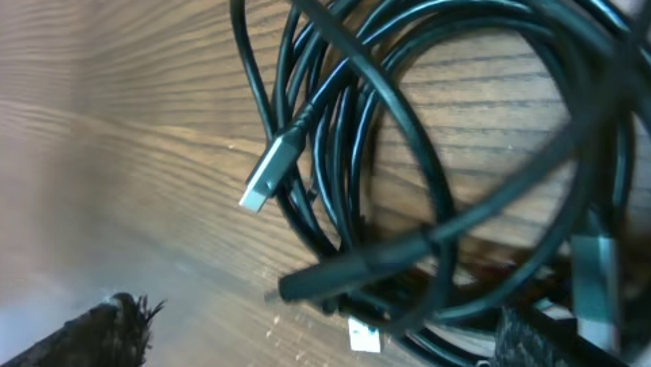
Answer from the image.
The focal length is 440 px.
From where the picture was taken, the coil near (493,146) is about 14.0cm away.
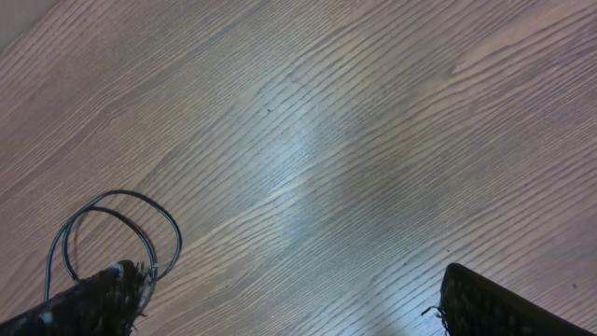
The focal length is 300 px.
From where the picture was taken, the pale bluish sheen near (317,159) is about 38.9cm away.
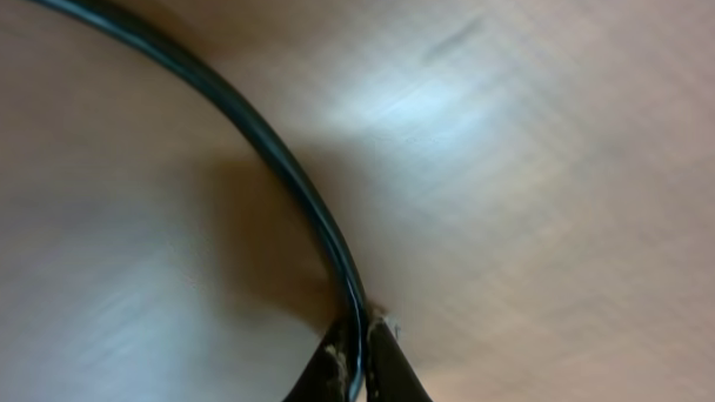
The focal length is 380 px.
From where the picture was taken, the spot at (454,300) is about 9.9cm away.
